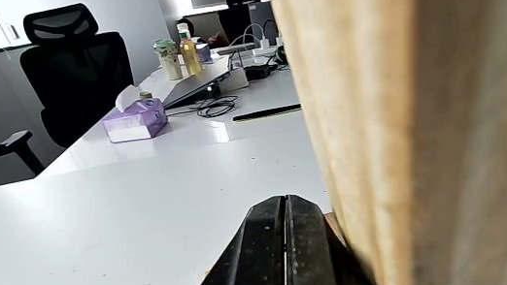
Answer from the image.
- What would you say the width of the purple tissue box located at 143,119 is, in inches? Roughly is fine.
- 3 inches
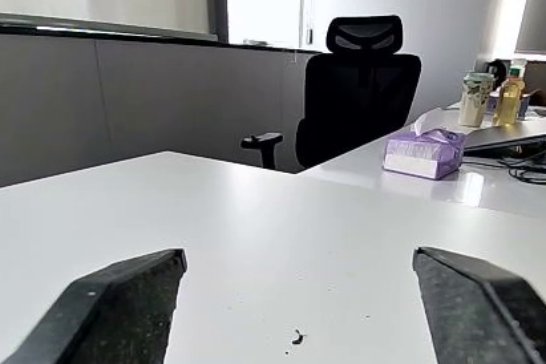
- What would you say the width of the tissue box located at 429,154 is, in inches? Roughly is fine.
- 3 inches
